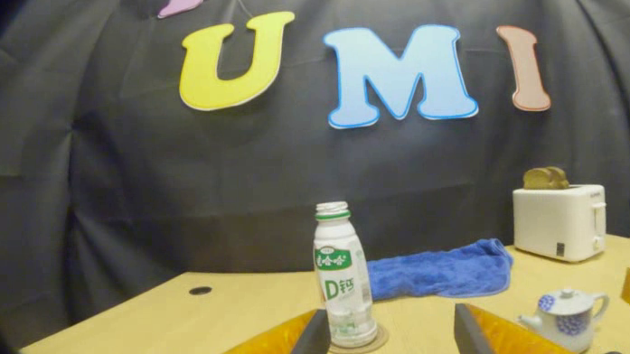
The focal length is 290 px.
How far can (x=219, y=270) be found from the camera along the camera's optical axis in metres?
0.684

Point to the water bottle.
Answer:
(344, 274)

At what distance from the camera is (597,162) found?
21.29 inches

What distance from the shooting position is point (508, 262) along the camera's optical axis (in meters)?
0.439

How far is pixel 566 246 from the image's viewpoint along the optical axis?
0.400 metres

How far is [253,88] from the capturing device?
27.17 inches

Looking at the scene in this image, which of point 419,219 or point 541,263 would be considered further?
point 419,219

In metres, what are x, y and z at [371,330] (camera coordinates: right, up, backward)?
(0.060, -0.216, -0.308)

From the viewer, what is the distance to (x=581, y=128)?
0.562 m

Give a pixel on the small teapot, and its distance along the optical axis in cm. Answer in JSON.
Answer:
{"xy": [565, 314], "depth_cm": 15.8}

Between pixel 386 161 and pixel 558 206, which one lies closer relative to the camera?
pixel 558 206

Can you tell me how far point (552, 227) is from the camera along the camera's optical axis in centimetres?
44.2

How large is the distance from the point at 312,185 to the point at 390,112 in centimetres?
26.5

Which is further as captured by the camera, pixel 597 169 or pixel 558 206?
pixel 597 169

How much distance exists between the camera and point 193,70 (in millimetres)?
724

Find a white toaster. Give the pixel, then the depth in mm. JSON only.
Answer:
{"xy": [559, 220], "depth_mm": 425}

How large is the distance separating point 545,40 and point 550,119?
1.097ft

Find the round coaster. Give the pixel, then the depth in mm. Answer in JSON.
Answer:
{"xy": [378, 341], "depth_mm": 307}

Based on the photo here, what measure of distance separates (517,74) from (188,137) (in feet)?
2.985

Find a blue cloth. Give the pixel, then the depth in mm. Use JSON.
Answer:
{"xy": [443, 269], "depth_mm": 465}

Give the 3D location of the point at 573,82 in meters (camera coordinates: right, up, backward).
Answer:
(0.767, 0.354, -0.577)

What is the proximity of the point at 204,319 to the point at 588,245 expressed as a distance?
75.8cm
